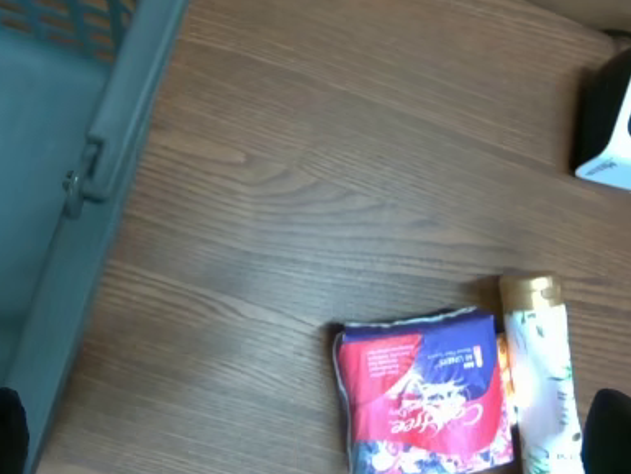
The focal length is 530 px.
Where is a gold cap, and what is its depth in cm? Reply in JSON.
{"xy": [531, 292], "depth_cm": 44.0}
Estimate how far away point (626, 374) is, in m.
0.511
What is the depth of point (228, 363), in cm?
44.5
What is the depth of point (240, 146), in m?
0.470
